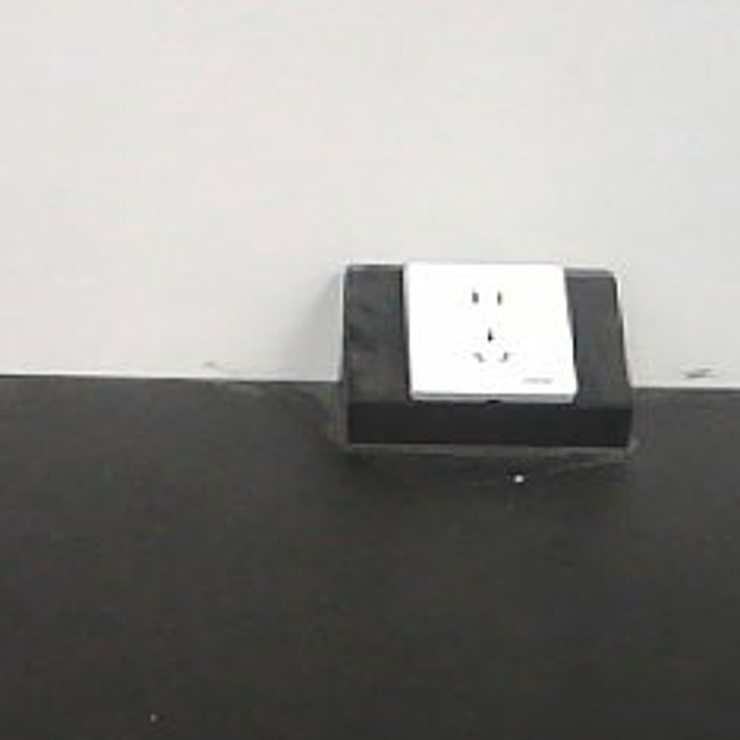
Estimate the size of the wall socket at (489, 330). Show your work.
Physical size ≈ 8.5 cm
Edges: (407, 330), (571, 330)
Size in pixels = 571 − 407 = 164 px
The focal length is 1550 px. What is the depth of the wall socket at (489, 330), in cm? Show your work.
Distance = focal length × physical size ÷ size in pixels = 1550 × 8.5 ÷ 164 = 80.3 cm
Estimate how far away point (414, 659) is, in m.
0.603
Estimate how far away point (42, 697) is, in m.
0.570
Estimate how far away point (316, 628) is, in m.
0.624
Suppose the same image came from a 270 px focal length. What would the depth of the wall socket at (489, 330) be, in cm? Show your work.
Distance = focal length × physical size ÷ size in pixels = 270 × 8.5 ÷ 164 = 14.0 cm
